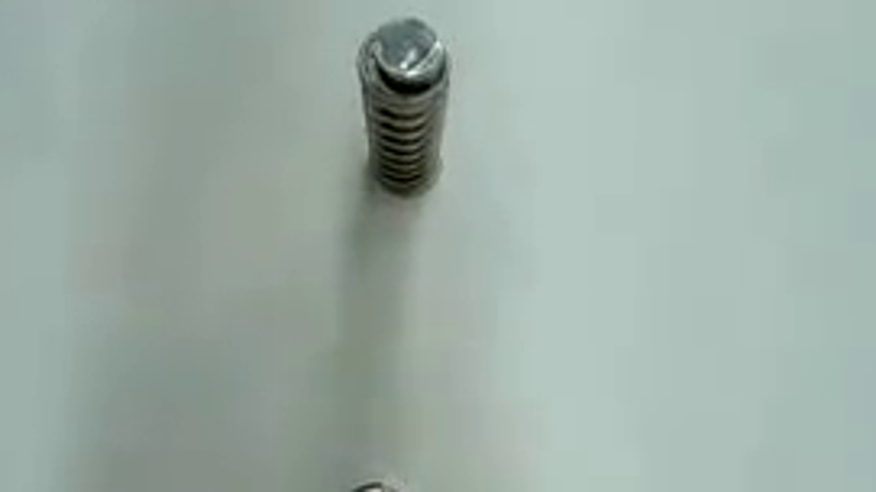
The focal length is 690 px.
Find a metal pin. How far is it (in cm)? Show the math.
Location: (405, 66)
Edge pixels: (363, 106), (444, 106)
Apparent size = 444 - 363 = 81 px
Actual size ~ 1.4 cm
Distance from the camera = focal length * actual size / apparent size = 690 * 1.4 / 81 = 11.9 cm
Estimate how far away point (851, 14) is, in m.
0.174
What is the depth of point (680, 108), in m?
0.167
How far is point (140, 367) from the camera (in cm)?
15.4
